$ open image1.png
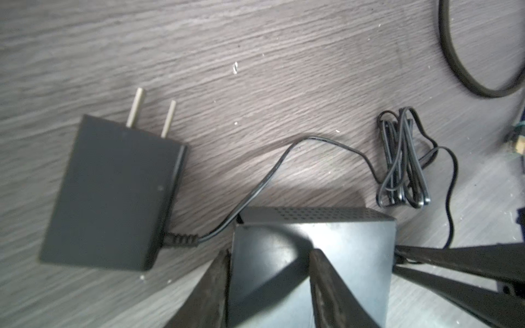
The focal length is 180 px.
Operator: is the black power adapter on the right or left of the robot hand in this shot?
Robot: Left.
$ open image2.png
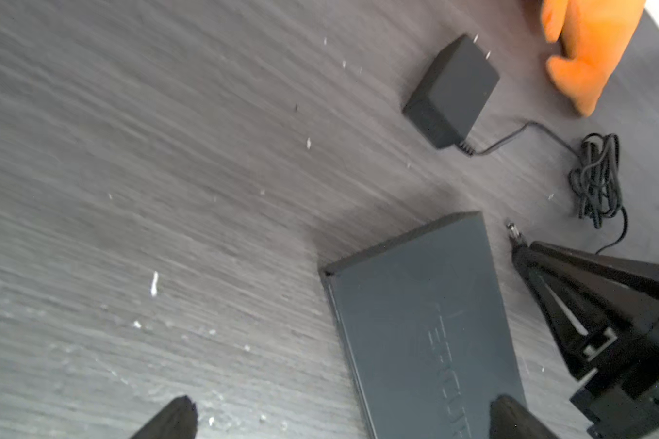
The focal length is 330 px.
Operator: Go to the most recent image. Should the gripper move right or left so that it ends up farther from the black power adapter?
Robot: Left.
